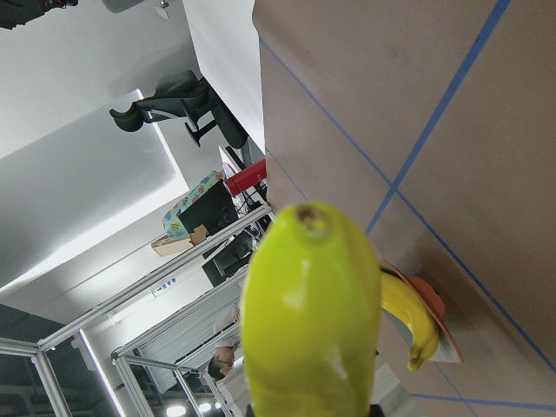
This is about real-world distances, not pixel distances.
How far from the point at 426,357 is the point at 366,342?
68.2cm

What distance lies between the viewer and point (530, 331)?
54.8 centimetres

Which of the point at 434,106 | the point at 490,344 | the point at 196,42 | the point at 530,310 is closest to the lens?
the point at 434,106

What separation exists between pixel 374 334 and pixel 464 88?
394 millimetres

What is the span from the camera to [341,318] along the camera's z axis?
9.3cm

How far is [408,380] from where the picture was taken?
1186 millimetres

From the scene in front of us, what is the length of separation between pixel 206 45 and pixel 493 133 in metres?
1.28

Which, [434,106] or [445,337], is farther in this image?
[445,337]

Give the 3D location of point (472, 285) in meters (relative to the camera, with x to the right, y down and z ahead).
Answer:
(0.297, 0.120, 0.612)

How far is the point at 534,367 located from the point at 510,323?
0.248ft

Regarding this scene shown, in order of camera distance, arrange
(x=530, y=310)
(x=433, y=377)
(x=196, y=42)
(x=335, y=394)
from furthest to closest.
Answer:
(x=196, y=42)
(x=433, y=377)
(x=530, y=310)
(x=335, y=394)

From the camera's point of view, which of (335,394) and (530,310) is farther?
(530,310)

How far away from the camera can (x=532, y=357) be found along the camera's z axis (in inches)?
22.61

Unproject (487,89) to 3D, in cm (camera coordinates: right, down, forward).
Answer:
(20.7, -11.6, 39.5)

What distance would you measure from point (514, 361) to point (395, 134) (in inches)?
15.96

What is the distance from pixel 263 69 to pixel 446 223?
50.0 cm

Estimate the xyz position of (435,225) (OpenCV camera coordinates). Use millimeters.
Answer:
(239, 28, 608)

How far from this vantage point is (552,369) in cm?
55.1

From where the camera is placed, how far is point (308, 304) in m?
0.09

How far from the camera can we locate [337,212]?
0.11 meters

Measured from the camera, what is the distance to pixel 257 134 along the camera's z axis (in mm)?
1530

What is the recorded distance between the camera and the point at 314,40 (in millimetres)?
619

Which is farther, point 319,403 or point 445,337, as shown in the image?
point 445,337
